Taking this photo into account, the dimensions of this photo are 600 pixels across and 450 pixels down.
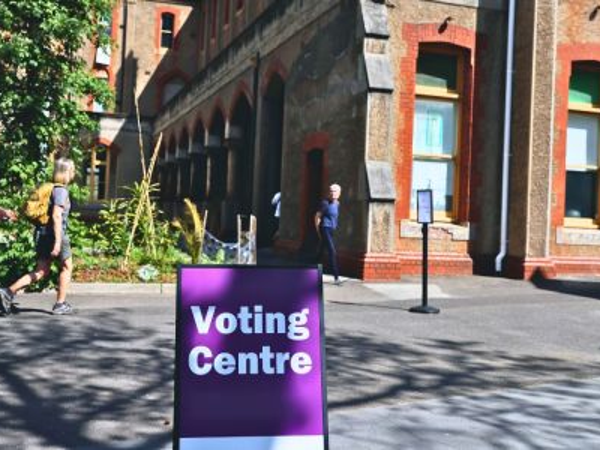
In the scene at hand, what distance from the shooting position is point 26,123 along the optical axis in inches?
441

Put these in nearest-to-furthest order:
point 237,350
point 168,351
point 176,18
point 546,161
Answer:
point 237,350
point 168,351
point 546,161
point 176,18

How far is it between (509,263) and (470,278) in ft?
2.80

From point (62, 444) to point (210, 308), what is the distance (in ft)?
5.00

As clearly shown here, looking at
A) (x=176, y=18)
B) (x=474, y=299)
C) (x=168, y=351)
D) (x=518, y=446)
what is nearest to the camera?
(x=518, y=446)

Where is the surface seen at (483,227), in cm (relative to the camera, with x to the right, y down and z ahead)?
(364, 4, 1354)

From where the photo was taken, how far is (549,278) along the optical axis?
42.5 ft

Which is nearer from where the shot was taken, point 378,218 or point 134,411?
point 134,411

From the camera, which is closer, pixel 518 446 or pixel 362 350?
pixel 518 446

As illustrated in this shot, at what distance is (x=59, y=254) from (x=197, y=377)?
537 centimetres

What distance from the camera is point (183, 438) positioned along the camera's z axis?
2.78 metres

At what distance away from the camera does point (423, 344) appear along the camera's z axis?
7.15 m

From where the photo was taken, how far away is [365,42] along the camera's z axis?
12.4 meters

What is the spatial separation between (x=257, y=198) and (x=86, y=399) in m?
14.0

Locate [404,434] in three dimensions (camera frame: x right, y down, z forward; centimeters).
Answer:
(63, 128, 412)

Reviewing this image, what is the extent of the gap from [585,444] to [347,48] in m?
10.3

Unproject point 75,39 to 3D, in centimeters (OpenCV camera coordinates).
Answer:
(-389, -322, 1129)

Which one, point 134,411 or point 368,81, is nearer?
point 134,411

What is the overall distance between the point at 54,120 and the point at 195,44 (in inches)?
1102

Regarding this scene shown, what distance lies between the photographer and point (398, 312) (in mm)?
9283

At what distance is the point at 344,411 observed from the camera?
15.1 ft

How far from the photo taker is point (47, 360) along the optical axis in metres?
5.71

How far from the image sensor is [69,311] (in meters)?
8.14
